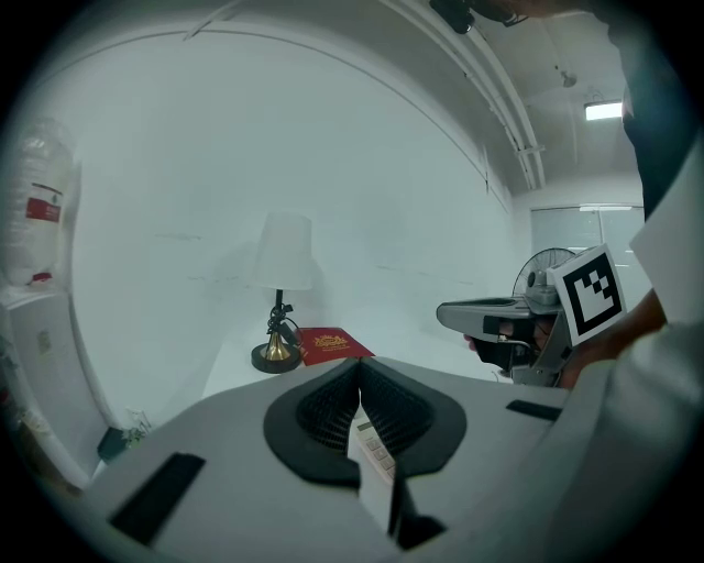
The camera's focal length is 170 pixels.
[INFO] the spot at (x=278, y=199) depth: 49 centimeters
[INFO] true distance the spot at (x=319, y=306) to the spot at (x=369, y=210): 43 centimeters
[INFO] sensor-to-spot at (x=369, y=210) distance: 65 centimeters
